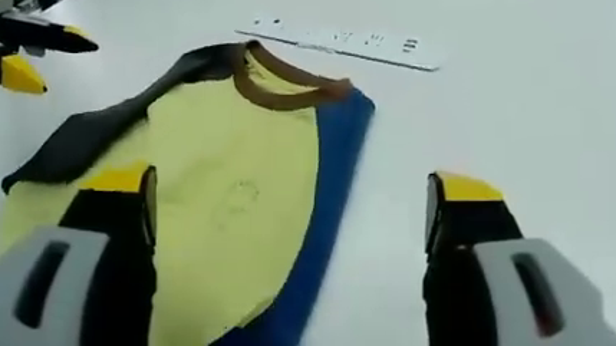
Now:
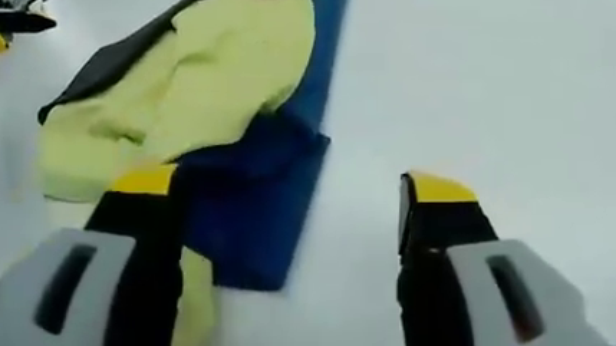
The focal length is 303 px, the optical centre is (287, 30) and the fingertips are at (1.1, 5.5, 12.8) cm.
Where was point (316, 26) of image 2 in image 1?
[321, 173]
